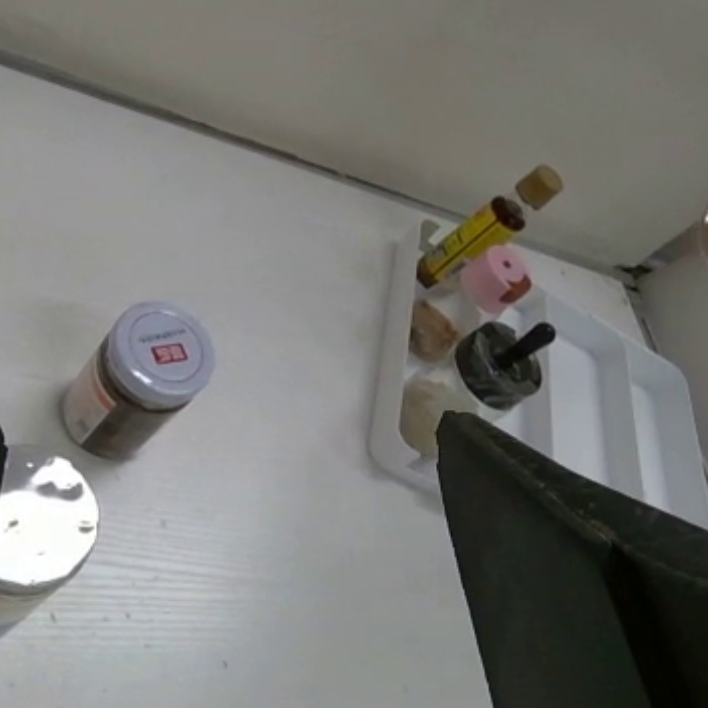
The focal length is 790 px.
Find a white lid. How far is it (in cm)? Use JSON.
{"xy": [159, 359], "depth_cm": 42.9}
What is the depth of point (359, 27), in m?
0.647
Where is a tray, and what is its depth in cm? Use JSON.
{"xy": [612, 419], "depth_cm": 76.2}
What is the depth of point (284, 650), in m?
0.482
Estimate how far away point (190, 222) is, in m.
0.630
